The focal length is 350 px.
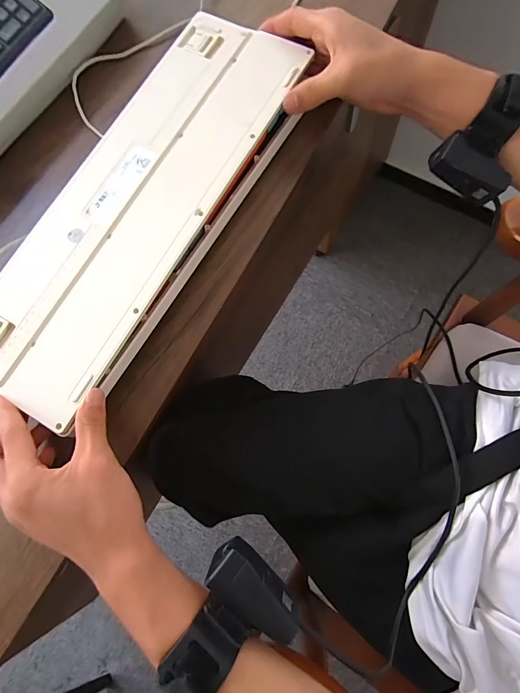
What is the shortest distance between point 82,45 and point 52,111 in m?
0.076

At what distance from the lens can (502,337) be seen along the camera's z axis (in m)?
0.525

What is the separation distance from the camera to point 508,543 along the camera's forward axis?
0.306 metres

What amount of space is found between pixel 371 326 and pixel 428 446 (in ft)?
2.583

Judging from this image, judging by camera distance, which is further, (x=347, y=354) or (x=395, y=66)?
(x=347, y=354)

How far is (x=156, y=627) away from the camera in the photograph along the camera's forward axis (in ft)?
0.673

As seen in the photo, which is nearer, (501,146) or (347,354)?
(501,146)

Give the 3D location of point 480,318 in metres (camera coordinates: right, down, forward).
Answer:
(0.343, -0.040, 0.537)

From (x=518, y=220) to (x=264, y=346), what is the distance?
754mm

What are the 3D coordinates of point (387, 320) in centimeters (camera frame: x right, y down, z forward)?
(40.0, -7.4, 109.0)

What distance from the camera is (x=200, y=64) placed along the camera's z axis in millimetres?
354

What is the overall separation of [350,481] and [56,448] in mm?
279

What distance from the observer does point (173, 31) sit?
41.6 cm

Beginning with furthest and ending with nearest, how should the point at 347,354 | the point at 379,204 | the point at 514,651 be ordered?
the point at 379,204 → the point at 347,354 → the point at 514,651

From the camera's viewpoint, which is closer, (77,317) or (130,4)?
(77,317)

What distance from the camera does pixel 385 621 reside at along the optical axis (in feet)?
1.087

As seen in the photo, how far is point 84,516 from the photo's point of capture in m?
0.222

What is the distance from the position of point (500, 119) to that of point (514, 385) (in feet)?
0.827

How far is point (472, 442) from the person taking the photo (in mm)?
334

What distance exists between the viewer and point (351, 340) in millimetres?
1079

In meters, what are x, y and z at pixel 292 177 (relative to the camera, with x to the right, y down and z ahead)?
(0.034, -0.166, 0.362)

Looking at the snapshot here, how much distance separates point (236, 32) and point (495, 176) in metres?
0.280

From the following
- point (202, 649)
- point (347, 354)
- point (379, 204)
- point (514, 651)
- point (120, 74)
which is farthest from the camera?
point (379, 204)
